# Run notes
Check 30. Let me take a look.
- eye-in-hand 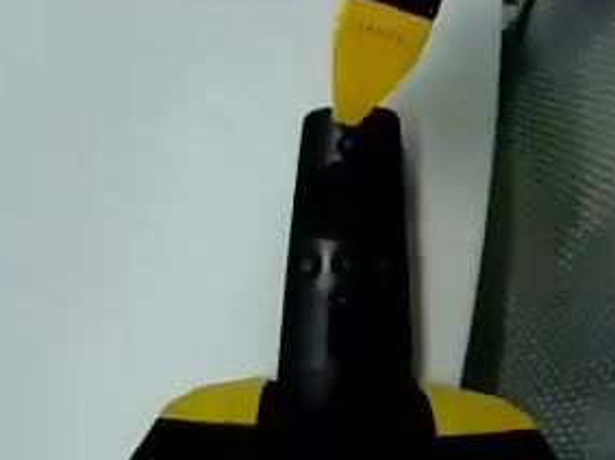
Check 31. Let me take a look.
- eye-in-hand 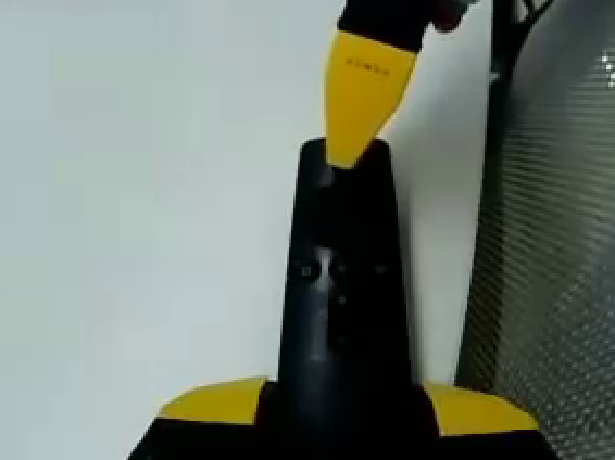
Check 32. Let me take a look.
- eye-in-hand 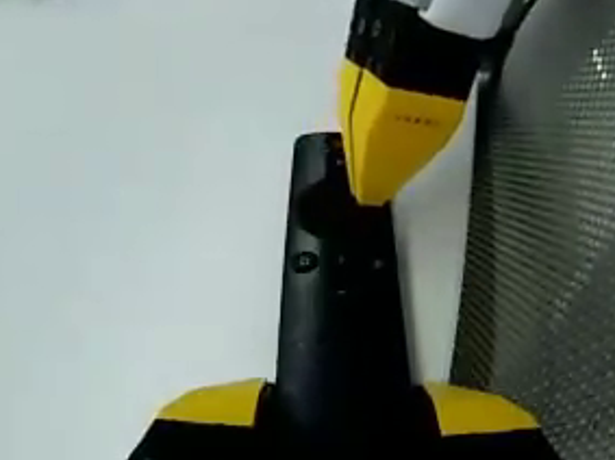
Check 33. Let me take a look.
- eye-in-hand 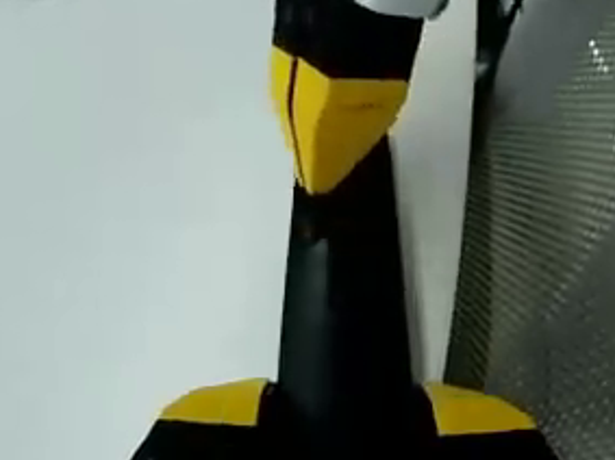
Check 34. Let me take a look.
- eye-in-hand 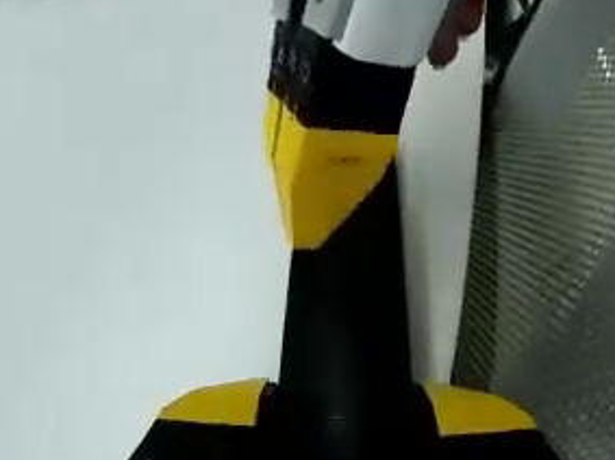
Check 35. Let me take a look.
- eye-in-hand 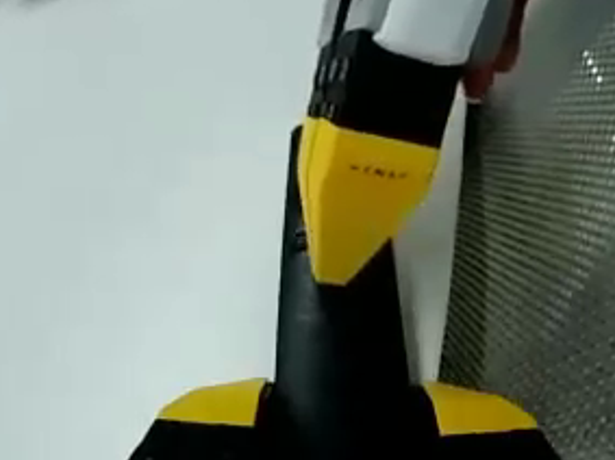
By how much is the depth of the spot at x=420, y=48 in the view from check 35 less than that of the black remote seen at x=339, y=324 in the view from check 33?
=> 4.7cm
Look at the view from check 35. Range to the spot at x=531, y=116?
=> 17.2cm
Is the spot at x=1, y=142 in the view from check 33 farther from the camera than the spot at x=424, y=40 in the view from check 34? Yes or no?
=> yes
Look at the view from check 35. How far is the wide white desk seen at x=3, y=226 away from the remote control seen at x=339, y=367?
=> 17.3cm
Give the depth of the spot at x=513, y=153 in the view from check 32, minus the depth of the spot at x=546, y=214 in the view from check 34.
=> 2.8cm
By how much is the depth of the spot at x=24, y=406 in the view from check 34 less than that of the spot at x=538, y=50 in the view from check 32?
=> 5.2cm
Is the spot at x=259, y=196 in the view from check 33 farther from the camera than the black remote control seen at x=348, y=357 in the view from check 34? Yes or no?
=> yes
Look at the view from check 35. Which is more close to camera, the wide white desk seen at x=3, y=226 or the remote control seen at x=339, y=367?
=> the remote control
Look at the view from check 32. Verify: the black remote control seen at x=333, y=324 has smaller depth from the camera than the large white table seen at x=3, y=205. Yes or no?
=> yes
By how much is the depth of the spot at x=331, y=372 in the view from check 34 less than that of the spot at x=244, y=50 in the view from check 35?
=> 14.9cm
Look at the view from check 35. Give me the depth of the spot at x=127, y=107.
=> 24.3cm
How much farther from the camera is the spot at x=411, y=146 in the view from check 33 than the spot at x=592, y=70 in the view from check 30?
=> 5.4cm
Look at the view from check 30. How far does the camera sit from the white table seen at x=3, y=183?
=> 18.5cm
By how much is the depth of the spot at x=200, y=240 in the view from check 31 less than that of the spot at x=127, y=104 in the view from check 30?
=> 2.7cm
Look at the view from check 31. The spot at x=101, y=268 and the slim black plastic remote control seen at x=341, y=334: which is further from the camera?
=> the spot at x=101, y=268
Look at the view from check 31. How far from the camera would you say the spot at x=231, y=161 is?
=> 20.1cm
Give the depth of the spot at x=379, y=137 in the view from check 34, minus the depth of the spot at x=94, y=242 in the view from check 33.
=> -6.8cm
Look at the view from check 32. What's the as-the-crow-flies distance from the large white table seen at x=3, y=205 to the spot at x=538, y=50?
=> 27.3cm
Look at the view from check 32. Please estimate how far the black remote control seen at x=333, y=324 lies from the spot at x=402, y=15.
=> 8.7cm
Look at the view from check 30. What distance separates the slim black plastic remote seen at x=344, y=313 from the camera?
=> 11.8cm
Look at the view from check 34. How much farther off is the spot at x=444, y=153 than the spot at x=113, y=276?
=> 2.7cm
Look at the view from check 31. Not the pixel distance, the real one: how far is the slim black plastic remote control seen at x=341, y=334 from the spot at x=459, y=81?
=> 17.1cm
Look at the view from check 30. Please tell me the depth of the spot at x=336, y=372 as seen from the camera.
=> 11.1cm
